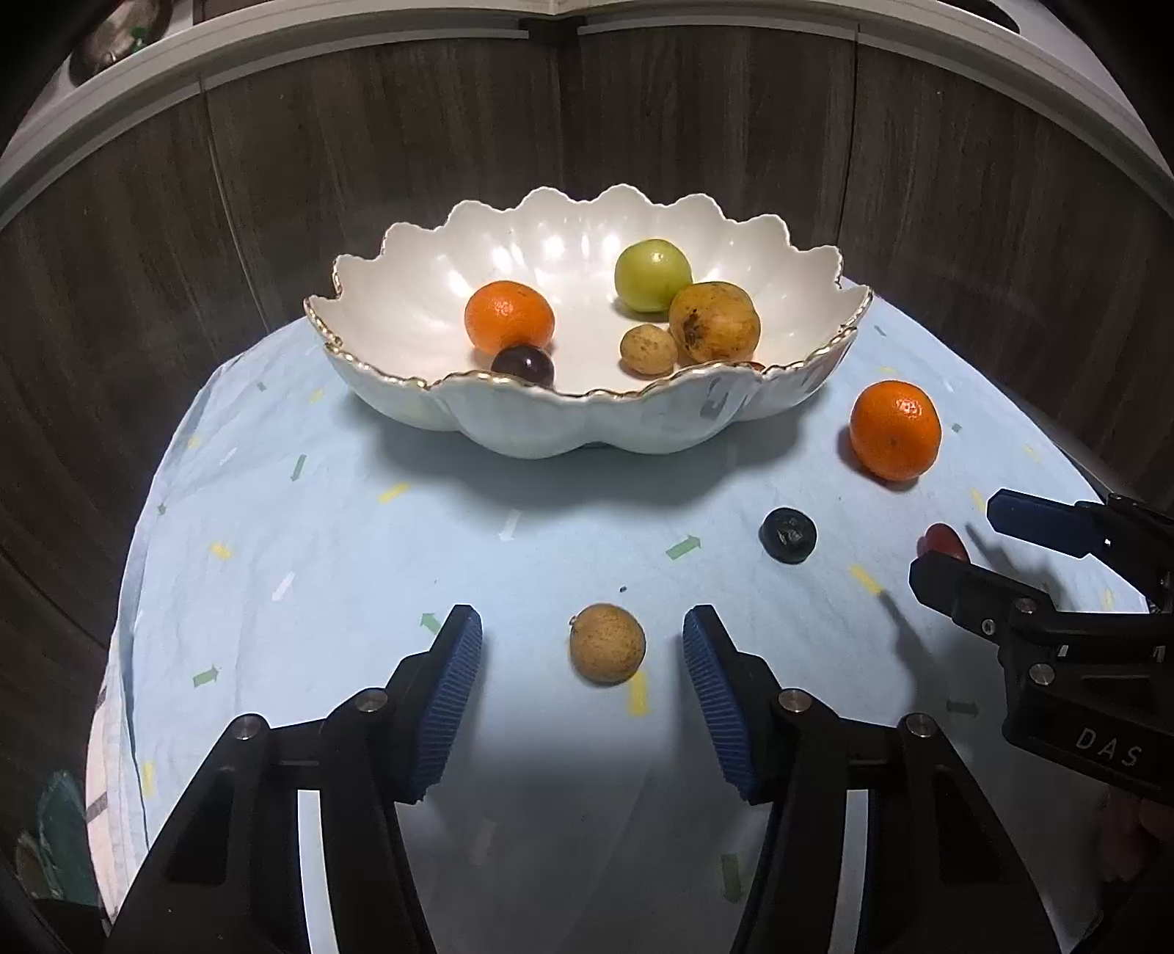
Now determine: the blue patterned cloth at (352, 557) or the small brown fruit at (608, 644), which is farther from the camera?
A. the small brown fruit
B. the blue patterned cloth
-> B. the blue patterned cloth
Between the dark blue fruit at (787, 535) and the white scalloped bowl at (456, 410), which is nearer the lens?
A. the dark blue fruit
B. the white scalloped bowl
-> B. the white scalloped bowl
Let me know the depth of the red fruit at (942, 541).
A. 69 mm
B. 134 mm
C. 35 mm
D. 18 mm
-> B. 134 mm
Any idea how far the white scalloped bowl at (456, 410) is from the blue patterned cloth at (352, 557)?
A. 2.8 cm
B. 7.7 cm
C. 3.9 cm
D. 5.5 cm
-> B. 7.7 cm
